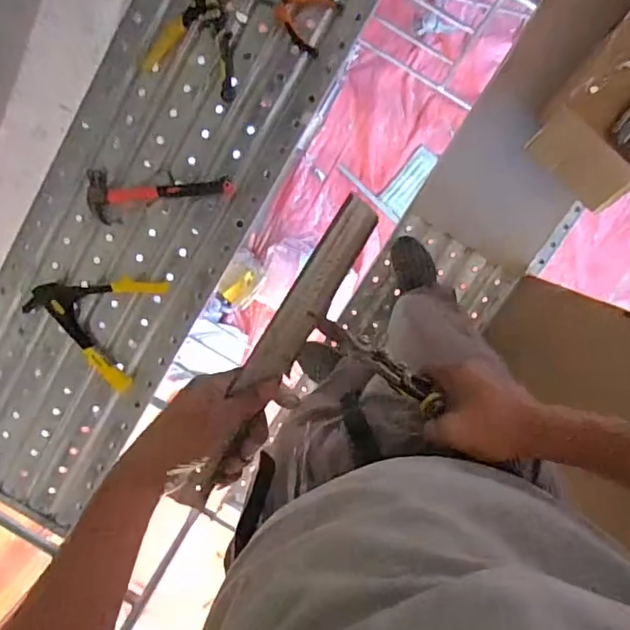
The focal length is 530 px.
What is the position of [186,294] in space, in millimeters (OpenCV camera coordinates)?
(-248, -39, 1017)

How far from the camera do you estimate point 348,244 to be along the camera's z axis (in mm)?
497

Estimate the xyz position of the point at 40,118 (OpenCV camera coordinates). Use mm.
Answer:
(-529, -380, 1016)

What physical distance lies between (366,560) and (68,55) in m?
1.068

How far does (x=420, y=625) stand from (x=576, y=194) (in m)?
1.189

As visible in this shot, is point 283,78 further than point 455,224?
No

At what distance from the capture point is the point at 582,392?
1.129 meters

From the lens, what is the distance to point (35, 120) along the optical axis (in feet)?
3.294

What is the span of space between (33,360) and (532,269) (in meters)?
1.162

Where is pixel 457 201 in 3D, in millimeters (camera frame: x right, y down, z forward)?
(352, -280, 1292)

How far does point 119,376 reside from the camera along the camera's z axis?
1034 mm

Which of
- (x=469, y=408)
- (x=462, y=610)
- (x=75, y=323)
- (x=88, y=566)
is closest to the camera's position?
(x=462, y=610)

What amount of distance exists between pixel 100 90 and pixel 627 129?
116.6cm

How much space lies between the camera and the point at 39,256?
1.005 meters

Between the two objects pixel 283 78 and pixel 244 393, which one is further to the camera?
pixel 283 78

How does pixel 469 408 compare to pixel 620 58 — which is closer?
pixel 469 408

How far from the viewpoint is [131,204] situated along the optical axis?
3.162 feet

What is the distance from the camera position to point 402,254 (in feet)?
4.443

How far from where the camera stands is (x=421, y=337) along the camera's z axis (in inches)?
28.96

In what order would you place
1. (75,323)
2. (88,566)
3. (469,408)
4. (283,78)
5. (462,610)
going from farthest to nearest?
(75,323), (283,78), (469,408), (88,566), (462,610)

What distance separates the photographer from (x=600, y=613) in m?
0.231

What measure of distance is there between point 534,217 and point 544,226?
0.034m

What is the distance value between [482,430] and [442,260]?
93.8 centimetres
